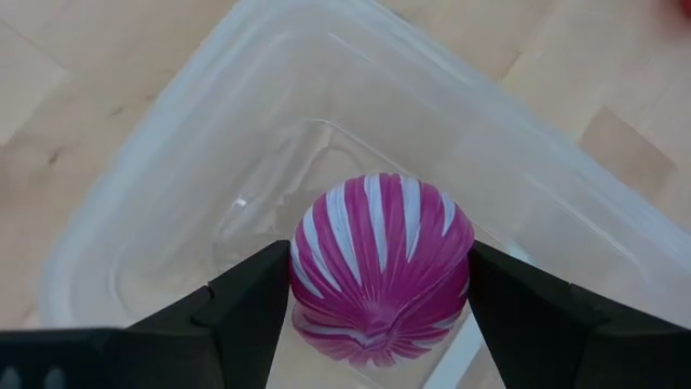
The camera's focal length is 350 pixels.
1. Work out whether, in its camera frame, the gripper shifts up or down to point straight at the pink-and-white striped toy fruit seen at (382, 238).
Up.
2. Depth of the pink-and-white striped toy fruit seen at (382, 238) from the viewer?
Approx. 8.9 cm.
